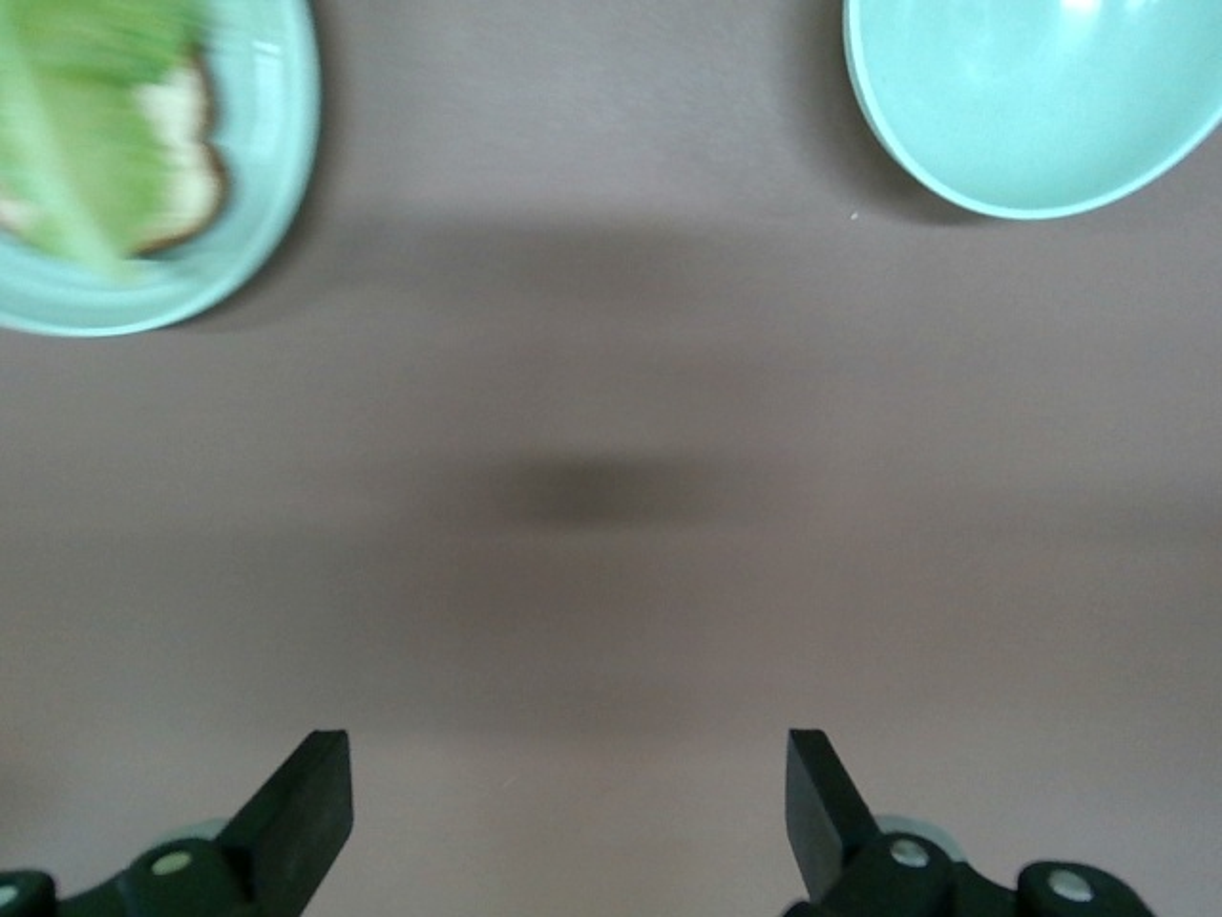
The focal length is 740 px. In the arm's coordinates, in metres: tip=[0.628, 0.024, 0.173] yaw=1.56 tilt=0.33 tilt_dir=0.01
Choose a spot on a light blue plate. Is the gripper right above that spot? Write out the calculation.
Light blue plate: at (260, 42)
Going straight down, the gripper lands at: (588, 442)
Gap right in the image ≈ -0.112 m
Gap up in the image ≈ 0.157 m
Image right, in the arm's axes = (cos(yaw), sin(yaw)) = (cos(1.56), sin(1.56)) = (0.011, 1.000)
Image up, in the arm's axes = (-sin(yaw), cos(yaw)) = (-1.000, 0.011)
Move = gap right * image right + gap up * image up = -0.112 * (0.011, 1.000) + 0.157 * (-1.000, 0.011) = (-0.158, -0.110) m
Target = tip + move = (0.628, 0.024) + (-0.158, -0.110) = (0.470, -0.086) m
Length of the move = sqrt((-0.158)^2 + (-0.110)^2) = 0.193 m
Lined up (within 0.02 m)? 0.193 >= 0.02, so no
